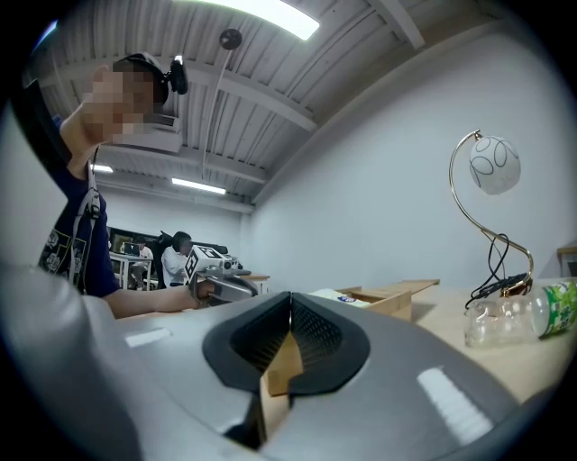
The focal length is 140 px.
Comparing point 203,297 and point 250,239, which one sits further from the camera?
point 250,239

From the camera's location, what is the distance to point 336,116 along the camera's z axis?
55.24 inches

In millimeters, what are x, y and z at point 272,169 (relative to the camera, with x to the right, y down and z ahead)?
(-379, -1225, 2727)

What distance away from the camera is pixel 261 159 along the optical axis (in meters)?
2.713

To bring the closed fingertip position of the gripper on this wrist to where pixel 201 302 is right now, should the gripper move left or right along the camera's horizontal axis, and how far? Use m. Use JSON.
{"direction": "left", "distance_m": 0.177}

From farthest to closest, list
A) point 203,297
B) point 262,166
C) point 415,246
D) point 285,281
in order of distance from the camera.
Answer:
1. point 262,166
2. point 285,281
3. point 415,246
4. point 203,297

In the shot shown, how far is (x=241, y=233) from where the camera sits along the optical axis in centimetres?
385.2

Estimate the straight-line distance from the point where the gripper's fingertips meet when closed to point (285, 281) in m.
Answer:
2.016

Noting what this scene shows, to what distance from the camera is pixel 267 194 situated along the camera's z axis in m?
3.038

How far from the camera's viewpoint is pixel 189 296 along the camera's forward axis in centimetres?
23.4

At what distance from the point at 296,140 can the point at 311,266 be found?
2061 millimetres

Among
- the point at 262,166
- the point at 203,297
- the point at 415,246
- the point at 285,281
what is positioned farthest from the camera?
the point at 262,166

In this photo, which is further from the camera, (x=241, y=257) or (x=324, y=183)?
(x=241, y=257)

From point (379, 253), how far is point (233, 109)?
2631 mm

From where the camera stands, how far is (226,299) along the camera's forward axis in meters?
0.212

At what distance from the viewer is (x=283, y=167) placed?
7.959ft

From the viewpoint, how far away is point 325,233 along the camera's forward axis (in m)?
1.496

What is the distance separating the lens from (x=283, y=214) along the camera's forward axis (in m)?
2.312

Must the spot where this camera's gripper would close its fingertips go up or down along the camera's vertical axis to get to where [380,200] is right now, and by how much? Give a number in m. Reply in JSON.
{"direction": "up", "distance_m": 0.289}

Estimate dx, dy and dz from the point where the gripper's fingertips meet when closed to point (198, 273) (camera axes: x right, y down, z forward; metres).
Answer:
(-0.177, 0.039, 0.128)

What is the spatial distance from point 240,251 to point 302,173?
2875 millimetres

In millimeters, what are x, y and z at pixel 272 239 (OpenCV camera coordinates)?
(-334, 218, 2505)

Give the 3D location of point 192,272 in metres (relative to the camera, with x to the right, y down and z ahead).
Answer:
(-0.205, 0.094, 0.239)

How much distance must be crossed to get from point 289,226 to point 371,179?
1325mm

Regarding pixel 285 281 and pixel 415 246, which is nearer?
pixel 415 246

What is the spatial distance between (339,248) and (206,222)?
12.194 ft

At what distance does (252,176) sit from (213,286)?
118.35 inches
